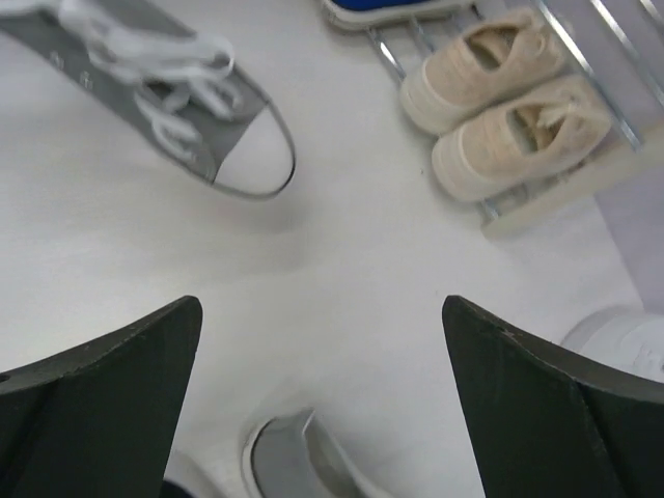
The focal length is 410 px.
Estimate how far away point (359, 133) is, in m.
0.458
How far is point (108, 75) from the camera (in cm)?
23.4
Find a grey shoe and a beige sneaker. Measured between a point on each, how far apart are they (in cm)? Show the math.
Grey shoe: pixel (171, 80), depth ≈ 24.5 cm
Beige sneaker: pixel (508, 54), depth ≈ 40.2 cm
Offset in the image plane ≈ 28.9 cm
Depth offset = 40.2 - 24.5 = 15.7 cm
Straight-line distance = √(offset in the image plane² + depth offset²) = √(28.9² + 15.7²) = 32.9 cm
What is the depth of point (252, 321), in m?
0.373
